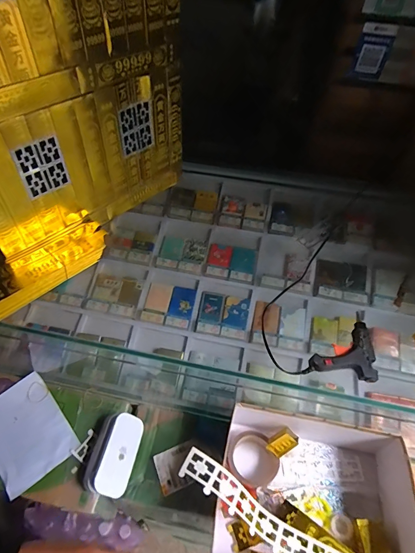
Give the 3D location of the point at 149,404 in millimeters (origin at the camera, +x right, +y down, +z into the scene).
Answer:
(-132, 289, 757)

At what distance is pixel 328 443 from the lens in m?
0.687

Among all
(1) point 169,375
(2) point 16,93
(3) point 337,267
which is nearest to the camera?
(2) point 16,93

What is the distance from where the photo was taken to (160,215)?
895 millimetres

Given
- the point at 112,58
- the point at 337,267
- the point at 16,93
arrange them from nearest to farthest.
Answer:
the point at 16,93 < the point at 112,58 < the point at 337,267

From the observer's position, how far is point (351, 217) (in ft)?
2.772

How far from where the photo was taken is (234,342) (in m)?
0.767

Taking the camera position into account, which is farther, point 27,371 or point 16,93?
point 27,371

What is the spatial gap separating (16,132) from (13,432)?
1.953ft

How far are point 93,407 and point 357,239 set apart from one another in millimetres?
732

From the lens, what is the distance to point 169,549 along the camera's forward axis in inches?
41.64

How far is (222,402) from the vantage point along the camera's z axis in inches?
28.09

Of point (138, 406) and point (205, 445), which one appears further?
point (138, 406)

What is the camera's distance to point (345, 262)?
32.53 inches

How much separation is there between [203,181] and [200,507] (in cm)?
74.2

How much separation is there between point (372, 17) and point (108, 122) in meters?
0.667

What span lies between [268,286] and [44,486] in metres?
0.617

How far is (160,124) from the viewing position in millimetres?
728

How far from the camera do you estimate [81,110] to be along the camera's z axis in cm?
57.6

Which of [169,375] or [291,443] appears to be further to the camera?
[169,375]

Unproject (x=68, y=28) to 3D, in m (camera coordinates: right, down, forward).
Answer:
(-0.202, -0.359, 0.481)

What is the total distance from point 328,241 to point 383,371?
1.056 ft

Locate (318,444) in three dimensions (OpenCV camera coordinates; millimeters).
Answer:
(224, 339, 690)
